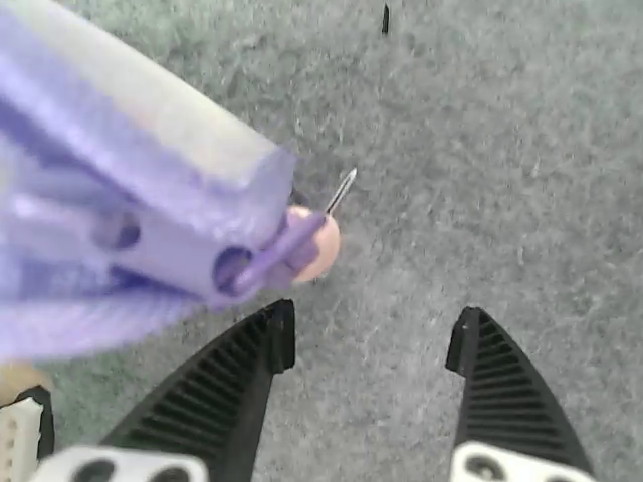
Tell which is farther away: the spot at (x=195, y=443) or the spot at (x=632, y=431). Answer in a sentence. Depth comparison of the spot at (x=195, y=443) and the spot at (x=632, y=431): the farther is the spot at (x=632, y=431).
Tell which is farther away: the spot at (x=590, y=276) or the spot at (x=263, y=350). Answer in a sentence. Depth comparison of the spot at (x=590, y=276) and the spot at (x=263, y=350): the farther is the spot at (x=590, y=276).
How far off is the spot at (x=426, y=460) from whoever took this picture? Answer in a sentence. The camera sees the spot at (x=426, y=460) at a depth of 26 centimeters.
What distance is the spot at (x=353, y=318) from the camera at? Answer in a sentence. The spot at (x=353, y=318) is at a depth of 26 centimeters.
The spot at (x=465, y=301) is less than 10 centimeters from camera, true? No
